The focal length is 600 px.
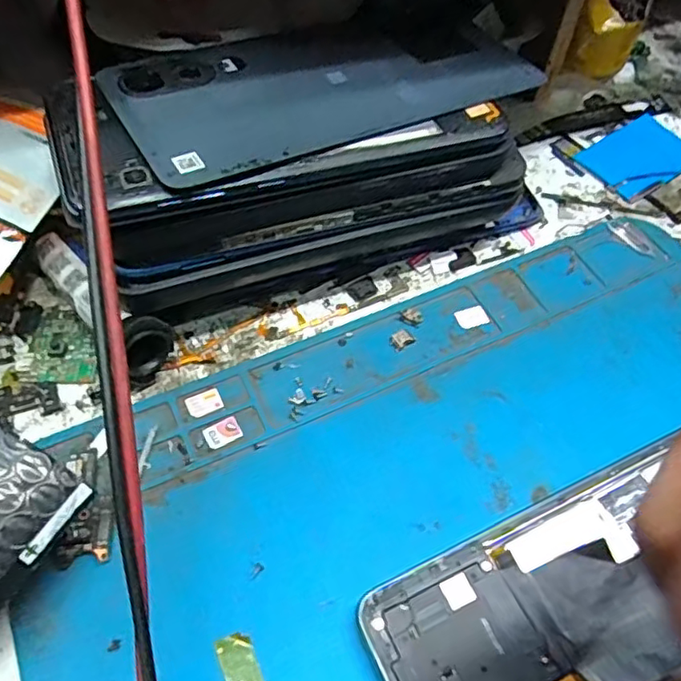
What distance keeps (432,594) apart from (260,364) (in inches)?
4.08

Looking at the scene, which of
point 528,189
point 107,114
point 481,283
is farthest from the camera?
point 528,189

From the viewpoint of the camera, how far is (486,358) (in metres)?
0.237

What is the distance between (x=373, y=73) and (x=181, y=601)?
0.649 feet

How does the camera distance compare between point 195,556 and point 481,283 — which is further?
point 481,283

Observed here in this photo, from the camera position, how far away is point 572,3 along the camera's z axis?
0.287 m

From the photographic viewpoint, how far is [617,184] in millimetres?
295

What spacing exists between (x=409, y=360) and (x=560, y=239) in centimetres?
10.0

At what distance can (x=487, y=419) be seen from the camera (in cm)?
22.2

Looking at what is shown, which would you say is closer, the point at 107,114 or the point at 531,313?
the point at 107,114

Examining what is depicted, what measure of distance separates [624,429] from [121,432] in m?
0.178

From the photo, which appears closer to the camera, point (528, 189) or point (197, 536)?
point (197, 536)

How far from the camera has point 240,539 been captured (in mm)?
193

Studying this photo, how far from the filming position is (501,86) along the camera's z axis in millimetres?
233

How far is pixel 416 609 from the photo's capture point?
0.583ft

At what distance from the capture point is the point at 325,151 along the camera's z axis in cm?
20.1

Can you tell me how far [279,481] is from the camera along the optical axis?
0.670 ft

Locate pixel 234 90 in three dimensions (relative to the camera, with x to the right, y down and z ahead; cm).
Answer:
(-3.8, -8.9, 21.3)

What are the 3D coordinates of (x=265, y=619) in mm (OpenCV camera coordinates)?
(-23, 85, 181)

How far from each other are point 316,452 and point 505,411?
0.073 metres

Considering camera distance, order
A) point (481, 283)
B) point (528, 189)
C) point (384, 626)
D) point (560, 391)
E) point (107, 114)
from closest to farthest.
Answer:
point (384, 626) → point (107, 114) → point (560, 391) → point (481, 283) → point (528, 189)

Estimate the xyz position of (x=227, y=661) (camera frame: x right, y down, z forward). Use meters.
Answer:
(-0.033, 0.093, 0.174)

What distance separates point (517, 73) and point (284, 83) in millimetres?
95
